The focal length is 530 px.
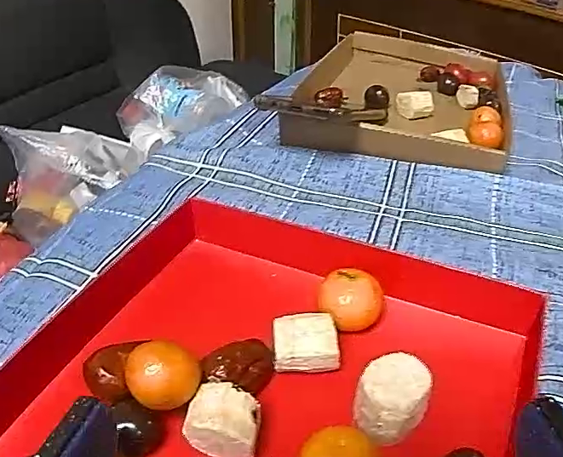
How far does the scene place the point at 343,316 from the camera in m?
0.275

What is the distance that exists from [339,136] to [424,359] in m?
0.228

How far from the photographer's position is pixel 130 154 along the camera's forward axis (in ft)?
2.987

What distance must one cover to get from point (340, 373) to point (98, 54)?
3.592 feet

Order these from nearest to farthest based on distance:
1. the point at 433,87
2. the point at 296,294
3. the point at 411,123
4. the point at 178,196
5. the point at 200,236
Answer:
the point at 296,294
the point at 200,236
the point at 178,196
the point at 411,123
the point at 433,87

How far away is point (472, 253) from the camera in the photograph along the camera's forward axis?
34.8 centimetres

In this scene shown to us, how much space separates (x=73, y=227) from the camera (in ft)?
1.184

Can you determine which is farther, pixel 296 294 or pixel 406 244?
pixel 406 244

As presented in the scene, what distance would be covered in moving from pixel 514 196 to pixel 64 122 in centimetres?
95.2

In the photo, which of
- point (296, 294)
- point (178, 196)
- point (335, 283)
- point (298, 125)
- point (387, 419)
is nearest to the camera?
point (387, 419)

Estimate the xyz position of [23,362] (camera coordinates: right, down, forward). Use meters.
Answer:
(-0.129, 0.064, 0.232)

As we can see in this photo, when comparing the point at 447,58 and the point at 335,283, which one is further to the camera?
the point at 447,58

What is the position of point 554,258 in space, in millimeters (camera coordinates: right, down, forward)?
(197, 20, 343)

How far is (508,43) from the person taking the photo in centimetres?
88.9

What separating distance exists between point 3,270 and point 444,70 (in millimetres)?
656

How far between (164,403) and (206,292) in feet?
0.344

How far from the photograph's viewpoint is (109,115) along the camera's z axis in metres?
1.106

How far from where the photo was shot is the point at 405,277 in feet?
0.977

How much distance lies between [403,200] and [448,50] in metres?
0.341

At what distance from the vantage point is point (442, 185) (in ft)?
1.350

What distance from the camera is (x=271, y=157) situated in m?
0.443

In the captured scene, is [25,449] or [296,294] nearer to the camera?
[25,449]

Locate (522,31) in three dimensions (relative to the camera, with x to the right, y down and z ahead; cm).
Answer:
(44.4, -37.7, 85.8)
